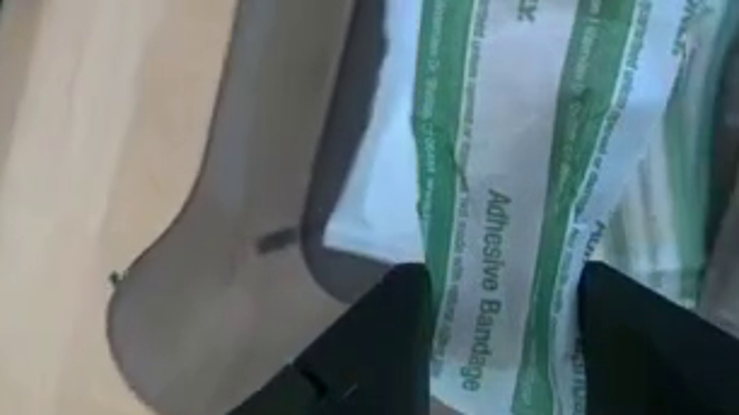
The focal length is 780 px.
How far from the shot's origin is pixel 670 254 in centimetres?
19.8

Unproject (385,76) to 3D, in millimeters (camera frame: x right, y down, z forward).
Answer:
(5, -39, 228)

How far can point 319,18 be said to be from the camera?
0.235 m

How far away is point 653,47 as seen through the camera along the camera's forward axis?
0.288 feet

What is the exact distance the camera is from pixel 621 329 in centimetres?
8.5

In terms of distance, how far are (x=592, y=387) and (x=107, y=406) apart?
0.226 m

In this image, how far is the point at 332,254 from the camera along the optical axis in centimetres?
24.1

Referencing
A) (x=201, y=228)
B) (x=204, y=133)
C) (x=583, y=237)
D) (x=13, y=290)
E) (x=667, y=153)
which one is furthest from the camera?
(x=13, y=290)

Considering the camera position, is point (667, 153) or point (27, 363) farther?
point (27, 363)

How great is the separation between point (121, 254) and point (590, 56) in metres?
0.216

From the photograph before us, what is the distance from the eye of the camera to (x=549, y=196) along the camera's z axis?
0.316 ft

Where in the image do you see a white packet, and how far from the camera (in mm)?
[573, 73], 91 mm

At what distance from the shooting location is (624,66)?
8.9cm

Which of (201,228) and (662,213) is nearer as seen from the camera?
(662,213)

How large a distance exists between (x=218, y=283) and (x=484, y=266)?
0.128m

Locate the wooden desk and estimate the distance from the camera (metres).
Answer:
[102, 73], 0.266 metres

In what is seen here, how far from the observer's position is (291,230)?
0.244 m

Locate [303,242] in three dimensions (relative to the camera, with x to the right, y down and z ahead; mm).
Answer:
(-20, 10, 244)

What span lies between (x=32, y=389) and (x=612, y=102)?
0.264 m
